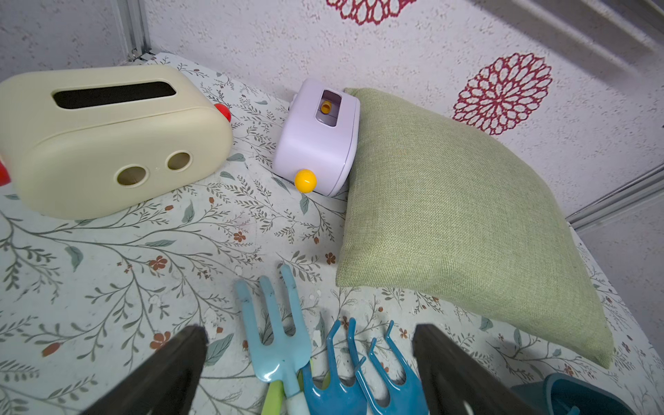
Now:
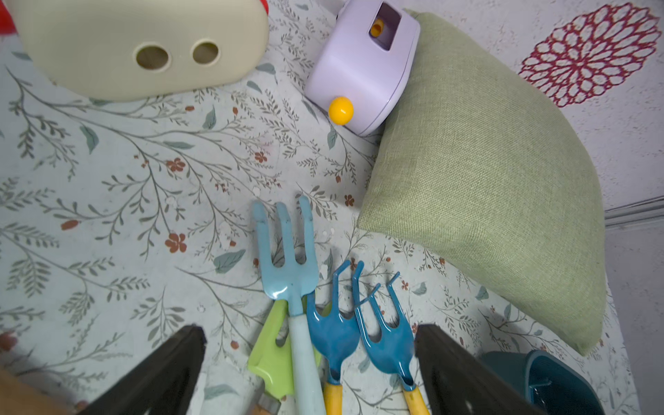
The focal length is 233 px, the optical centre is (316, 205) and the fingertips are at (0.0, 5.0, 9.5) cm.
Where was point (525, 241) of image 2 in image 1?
[496, 263]
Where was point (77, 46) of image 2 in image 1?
[65, 182]
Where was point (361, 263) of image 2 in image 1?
[353, 320]
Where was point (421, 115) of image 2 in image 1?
[374, 171]
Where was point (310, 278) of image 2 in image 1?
[302, 350]
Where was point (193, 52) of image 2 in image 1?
[167, 162]
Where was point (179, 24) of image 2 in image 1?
[153, 145]
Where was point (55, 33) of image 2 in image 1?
[46, 177]
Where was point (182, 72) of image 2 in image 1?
[159, 180]
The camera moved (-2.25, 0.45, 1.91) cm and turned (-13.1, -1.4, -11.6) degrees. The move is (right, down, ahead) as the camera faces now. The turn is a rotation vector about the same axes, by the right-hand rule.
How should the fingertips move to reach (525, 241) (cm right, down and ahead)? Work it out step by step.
Match in image 1: (496, 263)
Lens distortion: small
With the camera's turn undone = (496, 263) rotated by (13.1, 1.4, 11.6) degrees = (487, 244)
Shift in x = 487 - 525 = -38 px
Pixels from centre = 487 - 316 = 171 px
Depth = (focal length * move right - pixels from centre * move ahead) / shift = (233 * (-2.25) - 171 * 1.91) / (-38) = (-524.25 - 326.61) / (-38) = -850.86 / (-38) = 22.4 cm
Right of the camera ~ 20.3 cm
Down from the camera ~ 3.3 cm
From the fingertips = (right, down, depth) - fingertips = (20.3, 3.3, 22.4) - (0.0, 5.0, 9.5) = (20.3, -1.7, 12.9) cm
Between the fingers? no
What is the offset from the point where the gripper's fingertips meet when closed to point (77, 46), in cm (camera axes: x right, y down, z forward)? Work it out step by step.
Match in image 1: (65, 182)
Lens distortion: small, but non-square pixels can throw off triangulation
Estimated depth ~ 16.5 cm
Right of the camera ~ -17.0 cm
Down from the camera ~ -10.7 cm
From the fingertips = (right, down, depth) - fingertips = (-17.0, -10.7, 16.5) - (0.0, 5.0, 9.5) = (-17.0, -15.7, 7.0) cm
Between the fingers? no
